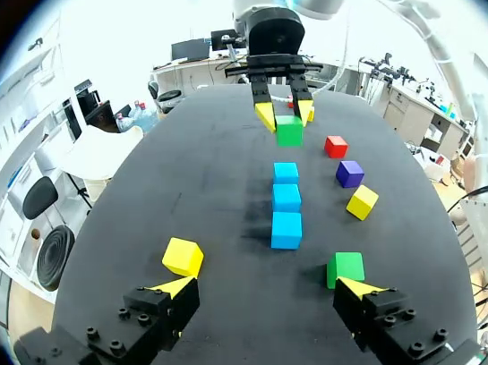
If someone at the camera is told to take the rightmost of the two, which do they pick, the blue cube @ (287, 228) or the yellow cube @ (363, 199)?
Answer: the yellow cube
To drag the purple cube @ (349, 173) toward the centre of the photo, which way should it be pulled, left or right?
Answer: left
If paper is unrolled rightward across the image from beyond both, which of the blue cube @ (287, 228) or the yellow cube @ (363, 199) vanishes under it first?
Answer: the blue cube
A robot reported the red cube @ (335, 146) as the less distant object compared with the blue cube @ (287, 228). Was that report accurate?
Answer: no
